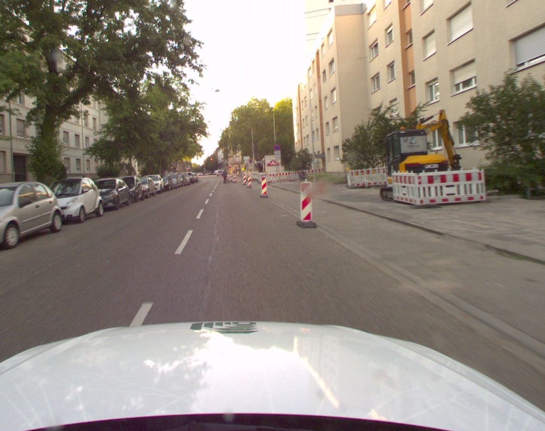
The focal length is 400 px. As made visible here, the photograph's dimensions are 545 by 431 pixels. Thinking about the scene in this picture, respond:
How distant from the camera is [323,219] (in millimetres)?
12477

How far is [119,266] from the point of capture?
6.55 meters

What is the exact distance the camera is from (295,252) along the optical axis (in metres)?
7.82

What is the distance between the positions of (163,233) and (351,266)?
510cm

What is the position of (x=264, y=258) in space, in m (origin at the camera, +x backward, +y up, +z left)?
(-7.22, -0.73, 0.20)

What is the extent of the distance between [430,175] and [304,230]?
5.21 metres

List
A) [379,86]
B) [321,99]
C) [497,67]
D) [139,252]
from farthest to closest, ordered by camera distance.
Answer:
[321,99]
[379,86]
[497,67]
[139,252]

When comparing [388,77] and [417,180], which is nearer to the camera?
[417,180]

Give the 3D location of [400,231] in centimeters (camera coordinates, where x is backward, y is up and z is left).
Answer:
(-974, -31, -283)

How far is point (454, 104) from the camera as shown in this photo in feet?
73.3

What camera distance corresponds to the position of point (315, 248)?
8.12 m

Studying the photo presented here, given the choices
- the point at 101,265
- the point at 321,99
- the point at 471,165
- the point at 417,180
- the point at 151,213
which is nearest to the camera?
the point at 101,265

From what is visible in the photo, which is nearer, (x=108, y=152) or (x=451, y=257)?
(x=451, y=257)

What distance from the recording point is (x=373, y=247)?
8.14 meters

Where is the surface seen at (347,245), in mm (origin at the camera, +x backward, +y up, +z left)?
(-8421, -554, -1423)

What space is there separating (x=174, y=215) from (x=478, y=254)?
9.97m

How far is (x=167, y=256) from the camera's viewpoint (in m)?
7.31

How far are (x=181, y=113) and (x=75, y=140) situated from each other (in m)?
18.0

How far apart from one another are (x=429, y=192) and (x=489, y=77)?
8.95 metres

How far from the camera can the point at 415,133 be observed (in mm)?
14908

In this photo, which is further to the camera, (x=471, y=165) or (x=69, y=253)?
(x=471, y=165)

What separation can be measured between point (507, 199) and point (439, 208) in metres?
2.48

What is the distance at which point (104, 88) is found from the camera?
916 inches
